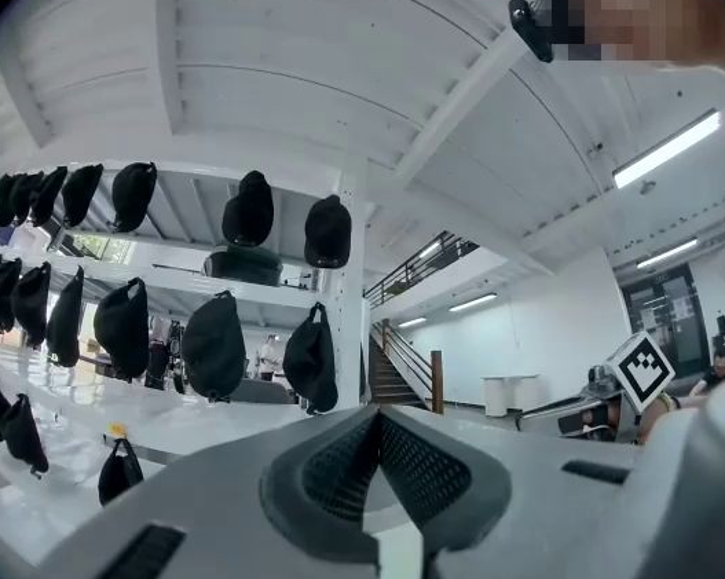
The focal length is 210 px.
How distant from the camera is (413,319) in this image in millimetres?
5295

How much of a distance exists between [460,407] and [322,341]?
14.861 feet

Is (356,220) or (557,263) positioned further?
(557,263)

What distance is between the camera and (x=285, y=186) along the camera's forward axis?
0.683m

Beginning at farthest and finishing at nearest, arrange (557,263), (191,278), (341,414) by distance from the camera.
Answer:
(557,263), (191,278), (341,414)

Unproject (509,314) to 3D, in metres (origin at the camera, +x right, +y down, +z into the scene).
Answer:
(2.846, 0.446, 3.456)

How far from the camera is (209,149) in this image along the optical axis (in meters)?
1.188

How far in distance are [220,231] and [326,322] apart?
0.833 meters

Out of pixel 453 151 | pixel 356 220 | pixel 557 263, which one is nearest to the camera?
pixel 356 220

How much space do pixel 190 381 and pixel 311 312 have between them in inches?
14.15

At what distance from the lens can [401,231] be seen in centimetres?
408.9

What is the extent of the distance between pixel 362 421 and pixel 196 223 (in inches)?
47.28

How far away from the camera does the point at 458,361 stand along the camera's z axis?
425.6 cm

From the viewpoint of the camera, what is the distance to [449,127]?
3.723ft

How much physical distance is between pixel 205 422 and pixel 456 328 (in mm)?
4858

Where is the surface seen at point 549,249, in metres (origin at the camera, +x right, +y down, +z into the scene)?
(2.835, -0.663, 2.476)

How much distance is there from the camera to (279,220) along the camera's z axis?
86.0cm

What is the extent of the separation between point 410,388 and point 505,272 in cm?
284.3

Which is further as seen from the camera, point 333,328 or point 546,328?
point 546,328

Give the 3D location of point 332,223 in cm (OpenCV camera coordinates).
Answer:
(-8.9, -19.4, 59.4)

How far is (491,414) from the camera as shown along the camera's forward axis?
291.1cm

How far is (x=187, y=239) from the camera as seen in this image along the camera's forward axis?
0.975 meters

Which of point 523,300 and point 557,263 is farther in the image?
point 523,300
